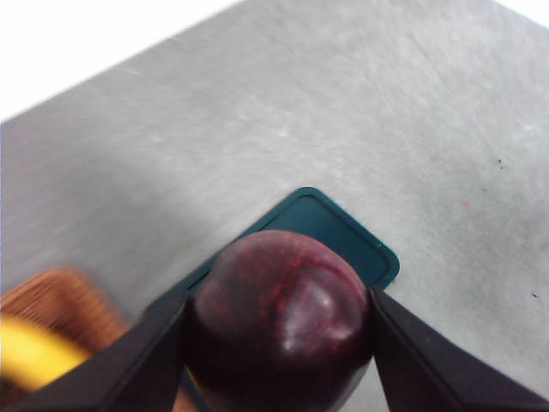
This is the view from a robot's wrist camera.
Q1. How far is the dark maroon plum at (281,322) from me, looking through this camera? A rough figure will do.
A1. Maybe 10 centimeters.

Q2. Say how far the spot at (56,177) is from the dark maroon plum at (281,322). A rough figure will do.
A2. It's about 51 centimeters.

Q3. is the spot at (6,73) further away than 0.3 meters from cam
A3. yes

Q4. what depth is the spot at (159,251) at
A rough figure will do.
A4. About 46 centimeters.

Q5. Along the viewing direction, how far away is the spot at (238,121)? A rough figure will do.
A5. Close to 58 centimeters.

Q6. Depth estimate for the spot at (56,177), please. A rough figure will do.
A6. 51 centimeters from the camera.

